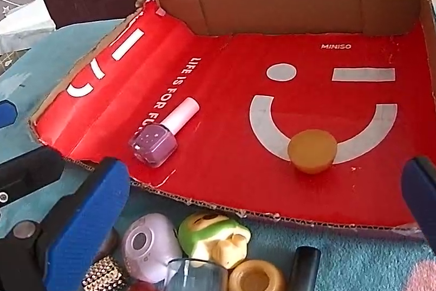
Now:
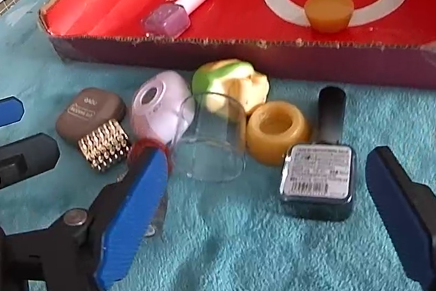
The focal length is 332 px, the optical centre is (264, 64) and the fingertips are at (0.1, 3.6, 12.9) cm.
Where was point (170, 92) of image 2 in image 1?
[158, 242]
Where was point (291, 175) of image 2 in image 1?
out of view
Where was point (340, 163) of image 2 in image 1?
out of view
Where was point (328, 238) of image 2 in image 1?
out of view
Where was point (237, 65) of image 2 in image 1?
[219, 226]
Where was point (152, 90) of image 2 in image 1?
[142, 236]
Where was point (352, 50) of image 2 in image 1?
[326, 227]
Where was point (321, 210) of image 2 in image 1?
out of view
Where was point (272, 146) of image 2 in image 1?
out of view
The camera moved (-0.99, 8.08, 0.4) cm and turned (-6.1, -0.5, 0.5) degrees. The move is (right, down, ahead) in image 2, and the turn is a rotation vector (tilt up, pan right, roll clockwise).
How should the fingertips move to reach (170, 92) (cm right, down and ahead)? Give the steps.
Match in image 1: (158, 242)
Lens distortion: too large to triangulate
Depth ≈ 19.6 cm
Right of the camera ≈ -5.7 cm
Down from the camera ≈ 1.7 cm
From the fingertips = (right, down, depth) − fingertips = (-5.7, 1.7, 19.6) − (0.1, 3.6, 12.9) = (-5.8, -1.9, 6.7) cm
Between the fingers? no
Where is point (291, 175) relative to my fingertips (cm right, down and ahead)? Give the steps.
Match in image 1: out of view, so can't triangulate
Depth ≈ 14.8 cm
Right of the camera ≈ 1.3 cm
Down from the camera ≈ 5.1 cm
From the fingertips = (right, down, depth) − fingertips = (1.3, 5.1, 14.8) − (0.1, 3.6, 12.9) = (1.2, 1.5, 1.9) cm
Between the fingers? no
